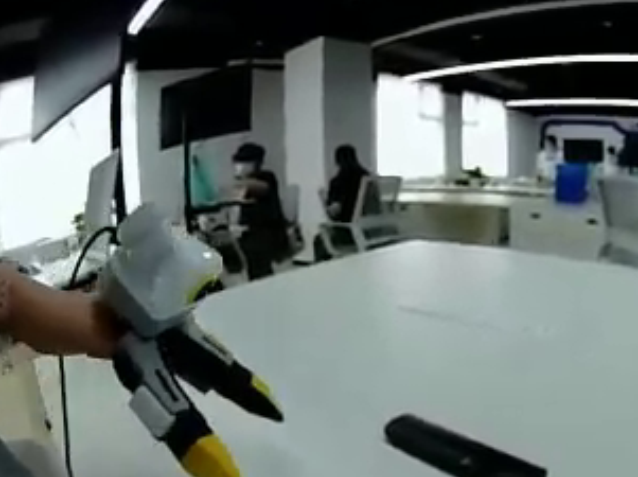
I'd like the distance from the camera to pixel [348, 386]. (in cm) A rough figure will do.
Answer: Close to 48 cm.
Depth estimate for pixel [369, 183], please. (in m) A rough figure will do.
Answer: I'd say 2.93 m.
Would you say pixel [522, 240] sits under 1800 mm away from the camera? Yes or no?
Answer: No.
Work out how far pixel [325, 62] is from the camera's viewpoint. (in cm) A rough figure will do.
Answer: I'd estimate 382 cm.
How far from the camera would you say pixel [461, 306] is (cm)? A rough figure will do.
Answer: Depth: 71 cm.
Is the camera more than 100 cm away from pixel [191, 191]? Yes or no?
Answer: Yes.
